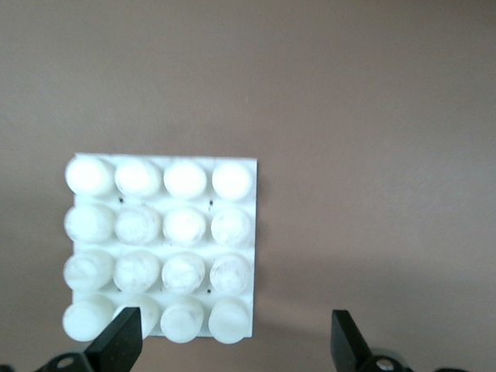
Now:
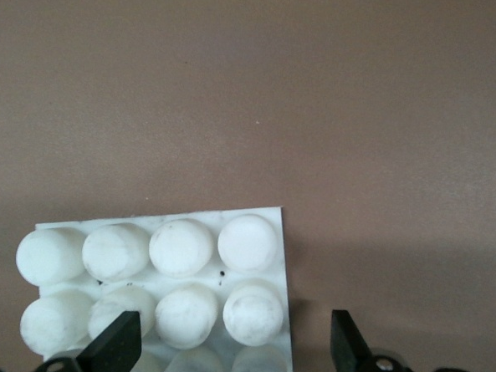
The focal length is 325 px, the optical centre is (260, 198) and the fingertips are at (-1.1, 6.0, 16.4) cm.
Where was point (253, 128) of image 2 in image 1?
[244, 103]
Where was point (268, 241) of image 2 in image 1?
[245, 182]
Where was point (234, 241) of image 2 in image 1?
[223, 178]
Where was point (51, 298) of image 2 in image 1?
[89, 204]
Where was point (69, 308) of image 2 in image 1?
[102, 213]
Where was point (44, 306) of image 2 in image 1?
[84, 209]
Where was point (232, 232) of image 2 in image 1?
[221, 173]
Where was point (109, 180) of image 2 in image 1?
[133, 128]
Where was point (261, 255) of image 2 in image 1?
[240, 189]
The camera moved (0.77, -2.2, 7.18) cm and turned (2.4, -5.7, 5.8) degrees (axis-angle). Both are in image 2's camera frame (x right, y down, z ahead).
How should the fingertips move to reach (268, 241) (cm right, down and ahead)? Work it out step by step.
In image 1: (245, 182)
Lens distortion: small
With the camera's turn undone = (245, 182) rotated by (-2.4, 5.7, -5.8) degrees = (276, 196)
Shift in y = 196 - 241 = -45 px
Pixels from centre = 196 - 198 = -2 px
Depth = (focal length × move down - pixels from centre × move ahead) / shift = (325 × (-2.2) - (-2) × 7.18) / (-45) = (-715 - (-14.36)) / (-45) = -700.64 / (-45) = 15.6 cm
Right of the camera = (x - centre x) × depth / focal length = (268 - 260) × 15.6 / 325 = 0.4 cm
Down from the camera = (y - centre y) × depth / focal length = (241 - 198) × 15.6 / 325 = 2.1 cm
From the fingertips = (right, down, depth) - fingertips = (0.4, 2.1, 15.6) - (-1.1, 6.0, 16.4) = (1.5, -3.9, -0.8) cm
If I closed now, would that point be between the fingertips? no
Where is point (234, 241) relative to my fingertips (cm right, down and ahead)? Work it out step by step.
In image 1: (223, 178)
Lens distortion: small
With the camera's turn undone = (223, 178) rotated by (-2.4, 5.7, -5.8) degrees = (254, 194)
Shift in y = 194 - 241 = -47 px
Pixels from centre = 194 - 198 = -4 px
Depth = (focal length × move down - pixels from centre × move ahead) / shift = (325 × (-2.2) - (-4) × 7.18) / (-47) = (-715 - (-28.72)) / (-47) = -686.28 / (-47) = 14.6 cm
Right of the camera = (x - centre x) × depth / focal length = (234 - 260) × 14.6 / 325 = -1.2 cm
Down from the camera = (y - centre y) × depth / focal length = (241 - 198) × 14.6 / 325 = 1.9 cm
From the fingertips = (right, down, depth) - fingertips = (-1.2, 1.9, 14.6) - (-1.1, 6.0, 16.4) = (-0.1, -4.1, -1.8) cm
If I closed now, would that point be between the fingertips? no
